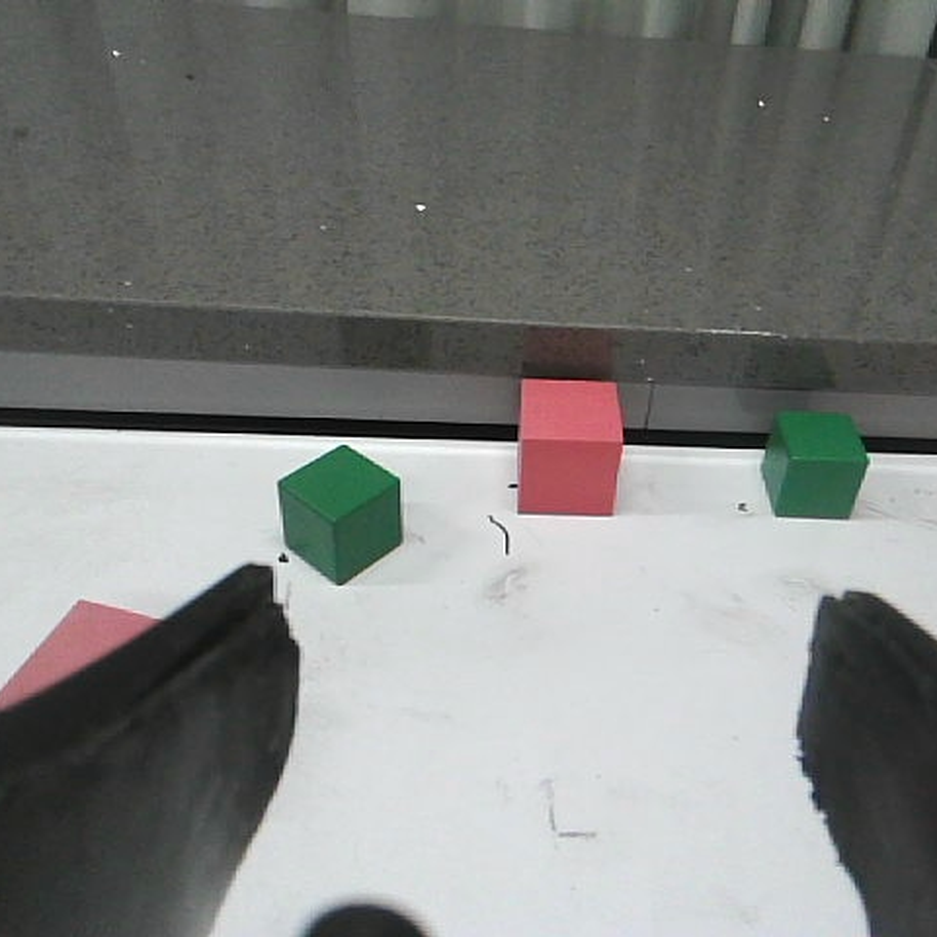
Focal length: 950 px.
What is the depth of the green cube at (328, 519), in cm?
55.0
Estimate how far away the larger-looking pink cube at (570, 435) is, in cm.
57.9
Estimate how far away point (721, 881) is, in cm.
40.7
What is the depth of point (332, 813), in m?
0.418
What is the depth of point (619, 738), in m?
0.459
